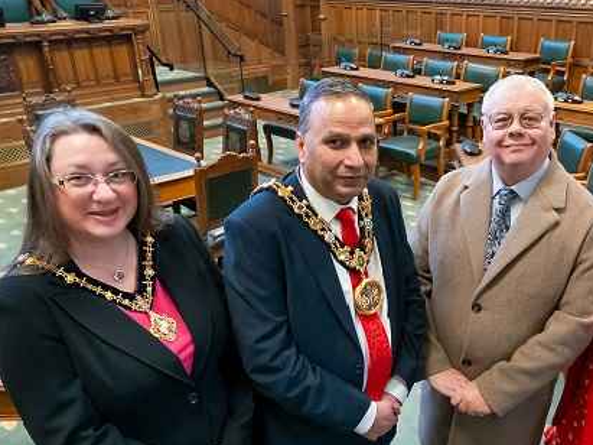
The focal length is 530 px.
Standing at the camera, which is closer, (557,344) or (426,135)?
(557,344)

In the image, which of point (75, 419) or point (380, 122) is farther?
point (380, 122)

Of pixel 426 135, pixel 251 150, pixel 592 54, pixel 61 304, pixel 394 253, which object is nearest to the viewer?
pixel 61 304

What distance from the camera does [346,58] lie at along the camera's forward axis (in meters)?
8.56

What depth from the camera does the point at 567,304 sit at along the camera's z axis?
1.40 metres

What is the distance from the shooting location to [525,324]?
145cm

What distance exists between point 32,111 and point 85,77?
6.90 feet

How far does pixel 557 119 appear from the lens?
527 cm

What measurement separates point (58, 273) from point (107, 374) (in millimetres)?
247

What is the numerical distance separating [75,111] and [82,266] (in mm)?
345

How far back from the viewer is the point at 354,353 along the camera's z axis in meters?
1.41

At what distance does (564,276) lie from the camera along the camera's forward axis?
1398 mm

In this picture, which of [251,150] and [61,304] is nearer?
[61,304]

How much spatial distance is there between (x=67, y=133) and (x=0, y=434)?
2380 millimetres

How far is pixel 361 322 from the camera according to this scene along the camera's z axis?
1429 millimetres

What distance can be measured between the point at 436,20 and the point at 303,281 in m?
9.72

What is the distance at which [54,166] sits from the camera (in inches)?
46.4

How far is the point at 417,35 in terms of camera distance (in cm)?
1012

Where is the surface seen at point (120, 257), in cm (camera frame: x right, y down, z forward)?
(-41, 8, 131)

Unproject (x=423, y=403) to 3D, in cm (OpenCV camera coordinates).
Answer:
(47, 66, 189)

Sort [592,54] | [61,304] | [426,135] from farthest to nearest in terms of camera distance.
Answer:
[592,54]
[426,135]
[61,304]

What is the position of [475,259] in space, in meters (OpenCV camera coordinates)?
(0.52, 0.11, 1.49)

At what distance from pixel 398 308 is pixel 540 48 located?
27.6 feet
